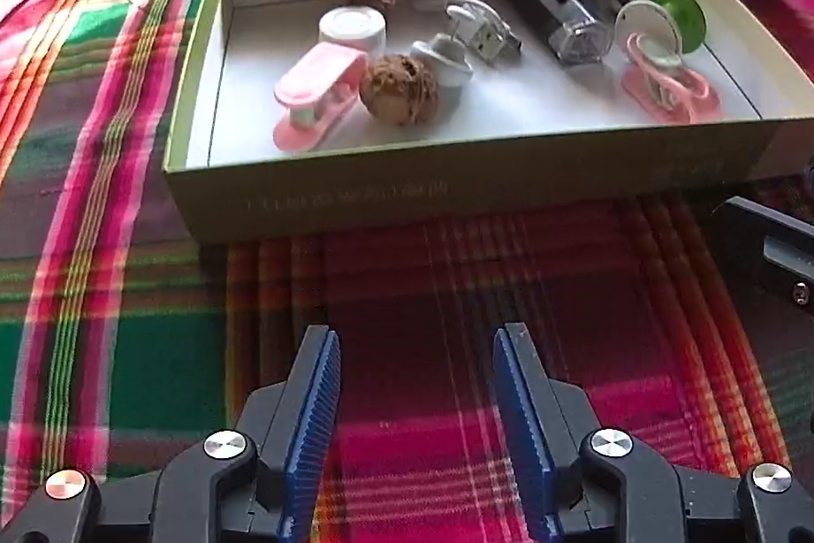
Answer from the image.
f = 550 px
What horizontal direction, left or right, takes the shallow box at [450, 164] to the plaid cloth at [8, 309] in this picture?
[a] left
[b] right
[a]
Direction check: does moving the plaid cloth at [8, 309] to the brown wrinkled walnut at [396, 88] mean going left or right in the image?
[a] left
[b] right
[b]
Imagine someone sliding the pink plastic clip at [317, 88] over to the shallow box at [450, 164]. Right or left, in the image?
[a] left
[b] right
[b]
